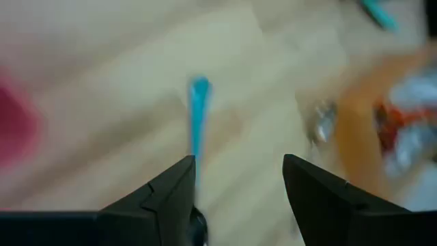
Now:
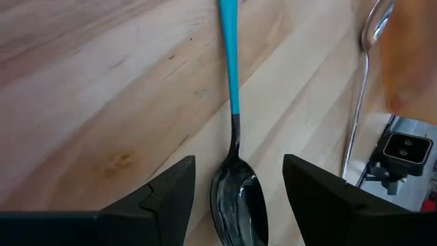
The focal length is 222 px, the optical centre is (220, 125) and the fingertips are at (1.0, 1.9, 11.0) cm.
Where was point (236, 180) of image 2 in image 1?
[192, 223]
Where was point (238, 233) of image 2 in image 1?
out of view
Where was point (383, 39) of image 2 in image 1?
[334, 134]
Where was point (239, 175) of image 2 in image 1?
[194, 220]
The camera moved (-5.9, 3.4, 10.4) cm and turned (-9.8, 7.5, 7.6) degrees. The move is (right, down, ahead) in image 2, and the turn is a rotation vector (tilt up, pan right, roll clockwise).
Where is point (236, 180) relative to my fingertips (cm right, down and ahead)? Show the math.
Match in image 1: (192, 223)
Lens distortion: small
Corrected for the turn = (192, 223) rotated by (9.8, -7.5, -7.6) degrees = (175, 187)
Shift in x = 175 − 236 = -61 px
Pixels from centre = 175 − 220 = -45 px
Depth = (focal length × move right − pixels from centre × move ahead) / shift = (222 × (-5.9) − (-45) × 10.4) / (-61) = (-1309.8 − (-468)) / (-61) = -841.8 / (-61) = 13.8 cm
Right of the camera = (x − centre x) × depth / focal length = (236 − 220) × 13.8 / 222 = 1.0 cm
Down from the camera = (y − centre y) × depth / focal length = (180 − 125) × 13.8 / 222 = 3.4 cm
From the fingertips = (right, down, depth) − fingertips = (1.0, 3.4, 13.8) − (1.0, 1.9, 11.0) = (0.0, 1.5, 2.8) cm
Is that point where the fingertips would close? no
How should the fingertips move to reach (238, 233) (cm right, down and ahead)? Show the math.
Match in image 1: out of view, so can't triangulate
Depth ≈ 12.5 cm
Right of the camera = (x − centre x) × depth / focal length = (238 − 220) × 12.5 / 222 = 1.0 cm
Down from the camera = (y − centre y) × depth / focal length = (233 − 125) × 12.5 / 222 = 6.1 cm
From the fingertips = (right, down, depth) − fingertips = (1.0, 6.1, 12.5) − (1.0, 1.9, 11.0) = (0.0, 4.2, 1.5) cm
Is that point where the fingertips would close? no
